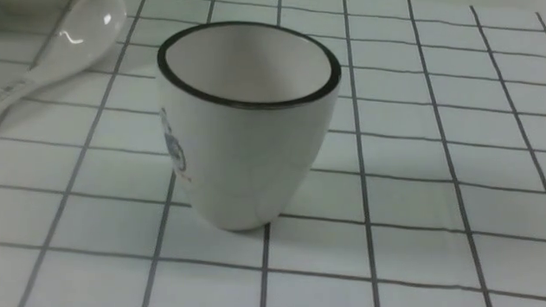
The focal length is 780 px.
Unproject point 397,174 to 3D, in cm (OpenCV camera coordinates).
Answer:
(6.4, 1.1, 40.3)

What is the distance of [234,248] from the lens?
13.55 inches

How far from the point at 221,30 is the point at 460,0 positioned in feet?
0.99

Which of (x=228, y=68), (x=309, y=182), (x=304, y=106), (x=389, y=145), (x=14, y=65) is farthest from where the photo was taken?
(x=14, y=65)

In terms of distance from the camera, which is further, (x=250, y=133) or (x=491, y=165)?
(x=491, y=165)

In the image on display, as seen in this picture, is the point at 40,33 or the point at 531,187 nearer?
the point at 531,187

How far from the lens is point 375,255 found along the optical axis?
0.35m

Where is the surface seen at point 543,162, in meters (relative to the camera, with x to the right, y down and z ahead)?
(0.145, 0.005, 0.424)

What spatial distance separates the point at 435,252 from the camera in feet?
1.16

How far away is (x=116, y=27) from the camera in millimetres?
466

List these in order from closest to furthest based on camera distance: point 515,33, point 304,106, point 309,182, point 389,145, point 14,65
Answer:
point 304,106 → point 309,182 → point 389,145 → point 14,65 → point 515,33

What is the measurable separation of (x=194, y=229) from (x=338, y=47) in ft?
0.68

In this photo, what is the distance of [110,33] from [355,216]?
192mm

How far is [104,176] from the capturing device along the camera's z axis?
38.0 cm

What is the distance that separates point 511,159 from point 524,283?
0.325ft

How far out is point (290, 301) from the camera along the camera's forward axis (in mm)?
320

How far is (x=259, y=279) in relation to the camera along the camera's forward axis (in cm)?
32.9

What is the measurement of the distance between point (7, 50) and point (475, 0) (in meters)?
0.34

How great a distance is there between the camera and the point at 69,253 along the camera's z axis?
333mm

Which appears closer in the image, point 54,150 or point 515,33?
point 54,150

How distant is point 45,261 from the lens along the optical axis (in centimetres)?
32.7

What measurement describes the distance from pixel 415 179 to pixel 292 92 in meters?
0.09

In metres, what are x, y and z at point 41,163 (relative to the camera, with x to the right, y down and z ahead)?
(-0.113, 0.005, 0.384)
